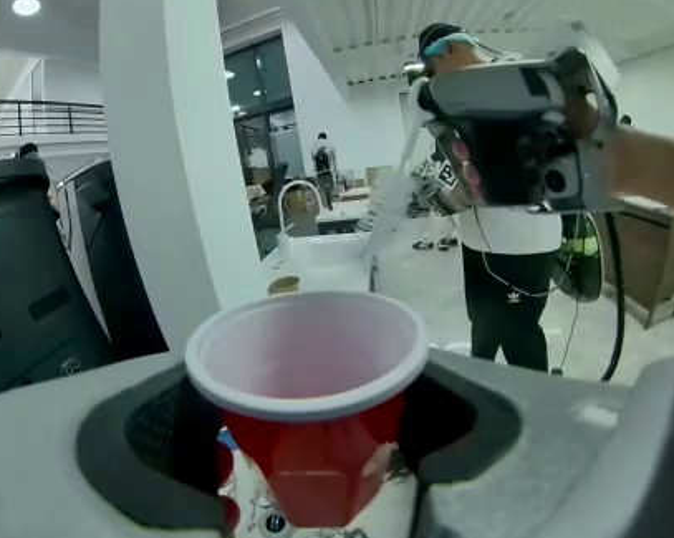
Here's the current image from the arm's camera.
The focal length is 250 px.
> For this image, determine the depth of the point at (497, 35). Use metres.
2.485 metres
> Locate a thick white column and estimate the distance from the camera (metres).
(166, 88), 0.321 metres
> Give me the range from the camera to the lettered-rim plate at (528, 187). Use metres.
Not in the image
